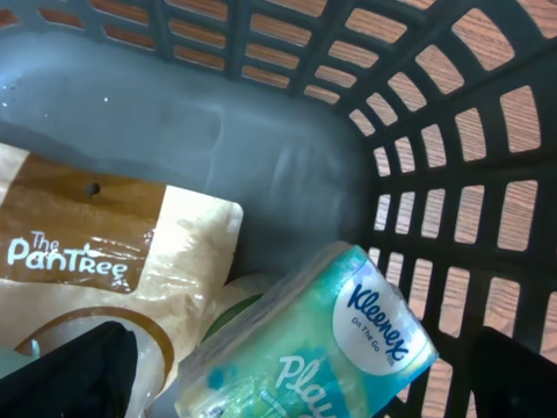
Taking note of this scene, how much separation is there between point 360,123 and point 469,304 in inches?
4.37

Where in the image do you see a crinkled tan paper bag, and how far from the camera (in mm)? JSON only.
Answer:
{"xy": [63, 256], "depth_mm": 186}

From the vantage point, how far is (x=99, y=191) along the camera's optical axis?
19.3 centimetres

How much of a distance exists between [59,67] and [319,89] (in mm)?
137

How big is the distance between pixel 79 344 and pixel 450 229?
0.432 feet

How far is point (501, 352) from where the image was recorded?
0.08 metres

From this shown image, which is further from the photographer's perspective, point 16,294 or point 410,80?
point 16,294

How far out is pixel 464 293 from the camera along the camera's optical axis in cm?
13.5

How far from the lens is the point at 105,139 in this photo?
0.21 metres

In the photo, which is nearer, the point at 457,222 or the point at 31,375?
the point at 31,375

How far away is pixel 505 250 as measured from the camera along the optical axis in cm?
12.0

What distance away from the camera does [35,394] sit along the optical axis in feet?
0.21

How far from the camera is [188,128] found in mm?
215

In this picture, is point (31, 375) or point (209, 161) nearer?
point (31, 375)

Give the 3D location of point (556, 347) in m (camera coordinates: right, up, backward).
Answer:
(0.224, -0.112, -0.290)

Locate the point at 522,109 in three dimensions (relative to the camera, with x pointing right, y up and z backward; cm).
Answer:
(19.5, 7.9, -28.9)

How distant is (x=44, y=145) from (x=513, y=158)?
216 mm

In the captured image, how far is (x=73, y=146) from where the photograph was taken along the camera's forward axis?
20.5cm
